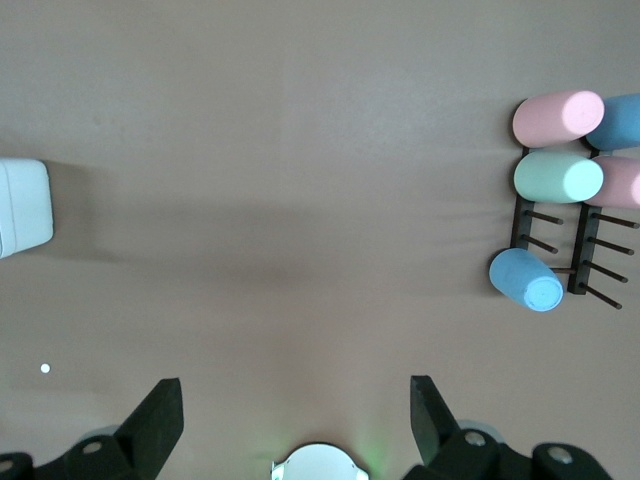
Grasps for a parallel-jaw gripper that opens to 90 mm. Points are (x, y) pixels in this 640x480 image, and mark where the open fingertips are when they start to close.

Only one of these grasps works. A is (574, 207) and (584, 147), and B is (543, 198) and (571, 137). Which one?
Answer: A

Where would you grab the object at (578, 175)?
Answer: [[551, 207], [578, 147]]

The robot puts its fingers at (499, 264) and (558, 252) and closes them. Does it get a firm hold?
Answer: No

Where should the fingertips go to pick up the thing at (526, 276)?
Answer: [[511, 306], [549, 260]]

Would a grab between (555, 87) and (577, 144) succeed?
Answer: Yes

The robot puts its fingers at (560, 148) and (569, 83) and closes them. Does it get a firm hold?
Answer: Yes

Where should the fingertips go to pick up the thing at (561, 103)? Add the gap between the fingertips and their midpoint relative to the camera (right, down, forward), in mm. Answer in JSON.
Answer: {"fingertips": [[559, 84], [560, 149]], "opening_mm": 85, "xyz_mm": [324, -169, 522]}

